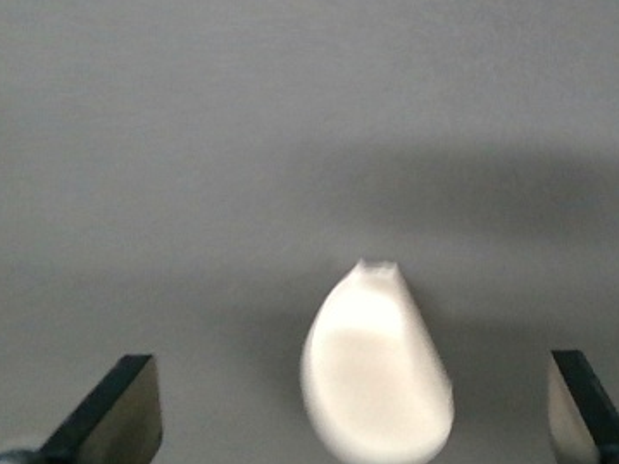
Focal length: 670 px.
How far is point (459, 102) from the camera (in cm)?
24.9
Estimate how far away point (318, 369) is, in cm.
23.6
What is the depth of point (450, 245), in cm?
25.6
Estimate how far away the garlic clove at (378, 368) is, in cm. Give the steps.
Physical size: about 5.2 cm
Endpoints: (303, 402), (434, 344)
Size in pixels = sqrt((434 - 303)^2 + (402 - 344)^2) = 143 px
Depth = focal length * physical size / size in pixels = 670 * 5.2 / 143 = 24.4 cm
